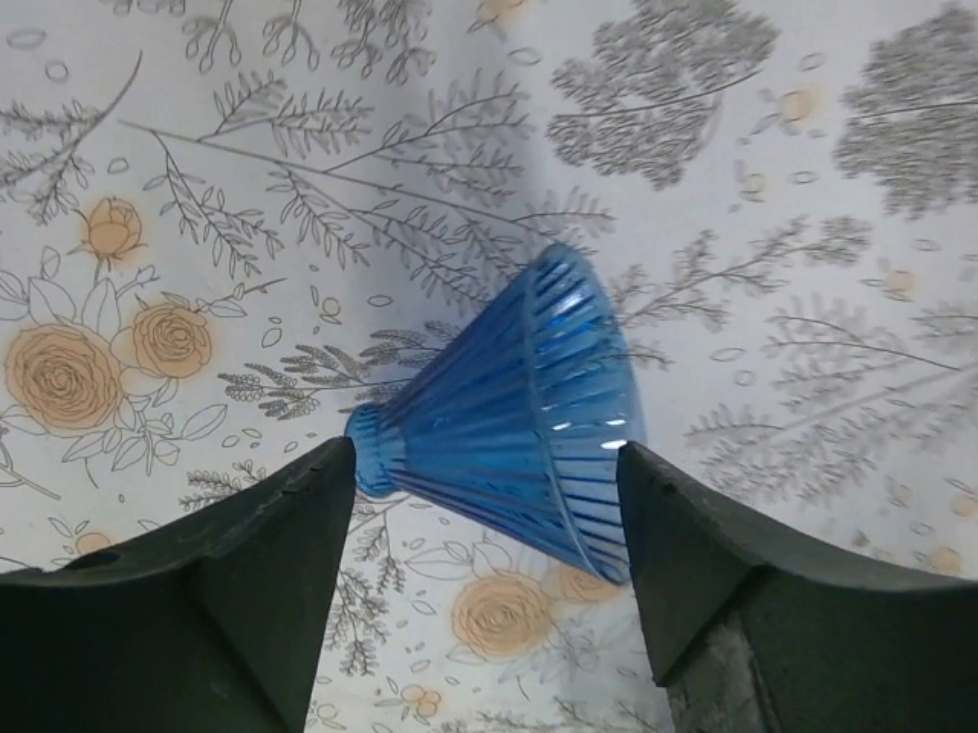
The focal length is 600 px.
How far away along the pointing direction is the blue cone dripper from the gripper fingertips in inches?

0.2 in

